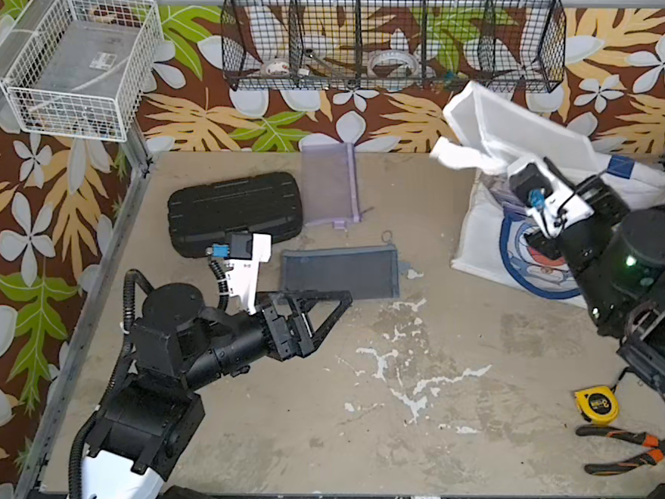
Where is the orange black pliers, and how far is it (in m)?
(654, 448), 0.840 m
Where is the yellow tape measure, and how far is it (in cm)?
(596, 404), 86.5 cm
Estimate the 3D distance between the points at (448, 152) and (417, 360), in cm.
48.3
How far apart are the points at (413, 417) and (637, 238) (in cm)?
53.8
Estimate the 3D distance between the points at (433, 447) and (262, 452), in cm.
26.2
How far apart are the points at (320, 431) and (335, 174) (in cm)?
54.7
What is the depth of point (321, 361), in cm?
93.9
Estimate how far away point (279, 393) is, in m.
0.90
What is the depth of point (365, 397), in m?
0.90
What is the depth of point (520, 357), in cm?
94.0
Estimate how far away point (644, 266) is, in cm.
45.8
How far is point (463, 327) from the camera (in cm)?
97.5
